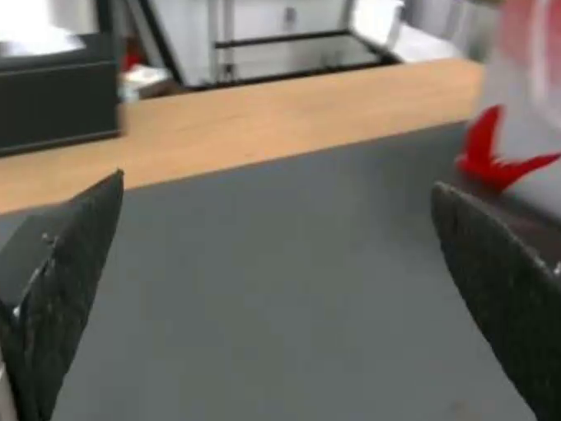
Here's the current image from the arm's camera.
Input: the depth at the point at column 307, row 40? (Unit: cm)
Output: 326.9cm
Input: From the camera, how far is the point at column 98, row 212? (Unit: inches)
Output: 4.2in
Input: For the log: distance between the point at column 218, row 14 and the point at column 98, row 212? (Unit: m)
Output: 2.964m
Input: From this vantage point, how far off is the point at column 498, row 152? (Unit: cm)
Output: 50.6cm
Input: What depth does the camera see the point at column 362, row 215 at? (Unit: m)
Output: 0.473m
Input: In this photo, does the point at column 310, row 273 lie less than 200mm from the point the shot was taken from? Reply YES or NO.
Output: NO
